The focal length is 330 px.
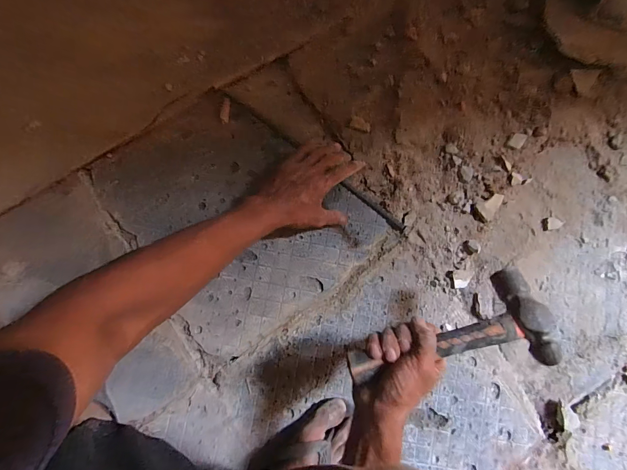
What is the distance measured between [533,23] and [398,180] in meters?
0.416

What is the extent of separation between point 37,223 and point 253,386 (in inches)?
16.51

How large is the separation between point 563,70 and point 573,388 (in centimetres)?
57.4

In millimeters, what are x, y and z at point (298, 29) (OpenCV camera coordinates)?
(-27, -371, 578)

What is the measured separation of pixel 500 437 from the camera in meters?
0.534

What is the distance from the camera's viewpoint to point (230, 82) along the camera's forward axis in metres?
0.559

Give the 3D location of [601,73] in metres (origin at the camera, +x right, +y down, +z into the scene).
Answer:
(0.538, -0.303, 0.593)

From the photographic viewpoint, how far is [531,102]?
597mm

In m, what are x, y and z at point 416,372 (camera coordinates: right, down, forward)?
(0.111, 0.148, 0.354)

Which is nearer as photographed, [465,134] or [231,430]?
[231,430]

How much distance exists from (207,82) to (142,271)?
0.400 m

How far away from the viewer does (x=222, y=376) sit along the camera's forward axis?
20.36 inches

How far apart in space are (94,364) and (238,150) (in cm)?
40.5

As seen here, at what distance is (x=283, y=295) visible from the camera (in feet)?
1.757

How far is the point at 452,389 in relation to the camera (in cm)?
54.0

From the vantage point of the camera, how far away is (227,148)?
55.6 cm

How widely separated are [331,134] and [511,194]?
33.7 cm

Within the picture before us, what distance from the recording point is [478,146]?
58.0 centimetres

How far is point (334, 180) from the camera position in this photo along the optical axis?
485 mm

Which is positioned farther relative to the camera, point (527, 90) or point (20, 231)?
point (527, 90)

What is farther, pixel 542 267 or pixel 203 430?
pixel 542 267
